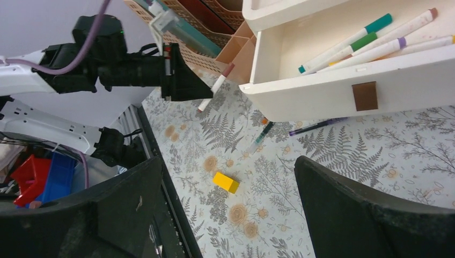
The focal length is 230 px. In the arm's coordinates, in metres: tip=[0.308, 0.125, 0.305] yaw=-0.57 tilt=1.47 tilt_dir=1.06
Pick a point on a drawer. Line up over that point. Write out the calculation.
Drawer: pixel (293, 97)
Spot straight below the gripper: (330, 230)
Error right in the image ≈ 0.028 m, ignoring height (the point only appears left of the landing spot because of the viewpoint)
Error up in the image ≈ 0.110 m
Image right, in the arm's axes = (cos(yaw), sin(yaw)) = (cos(-0.57), sin(-0.57)) = (0.842, -0.540)
Image up, in the arm's axes = (-sin(yaw), cos(yaw)) = (0.540, 0.842)
Move = error right × image right + error up × image up = 0.028 × (0.842, -0.540) + 0.110 × (0.540, 0.842) = (0.083, 0.077) m
Target = tip + move = (0.308, 0.125) + (0.083, 0.077) = (0.391, 0.202) m
Distance to move = √(0.083² + 0.077²) = 0.113 m
Lined up to begin with (within 0.02 m)? 0.113 ≥ 0.02, so no
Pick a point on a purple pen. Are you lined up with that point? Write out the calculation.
Purple pen: pixel (316, 126)
Spot straight below the gripper: (330, 230)
Error right in the image ≈ 0.019 m, ignoring height (the point only appears left of the landing spot because of the viewpoint)
Error up in the image ≈ 0.189 m
Image right, in the arm's axes = (cos(yaw), sin(yaw)) = (cos(-0.57), sin(-0.57)) = (0.842, -0.540)
Image up, in the arm's axes = (-sin(yaw), cos(yaw)) = (0.540, 0.842)
Move = error right × image right + error up × image up = 0.019 × (0.842, -0.540) + 0.189 × (0.540, 0.842) = (0.118, 0.149) m
Target = tip + move = (0.308, 0.125) + (0.118, 0.149) = (0.426, 0.274) m
Distance to move = √(0.118² + 0.149²) = 0.190 m
Lined up (within 0.02 m)? 0.190 ≥ 0.02, so no
